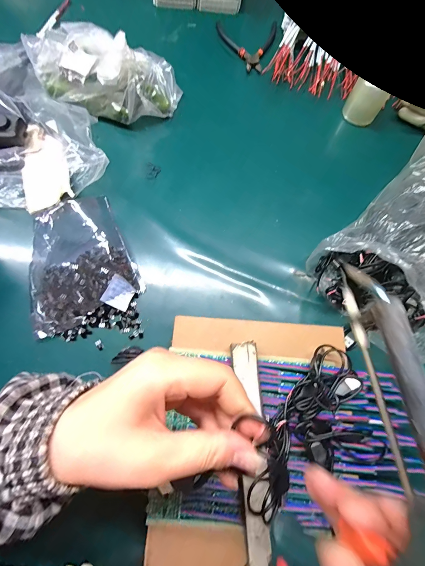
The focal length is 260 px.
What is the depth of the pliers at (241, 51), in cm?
52.0
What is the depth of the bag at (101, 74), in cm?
42.7
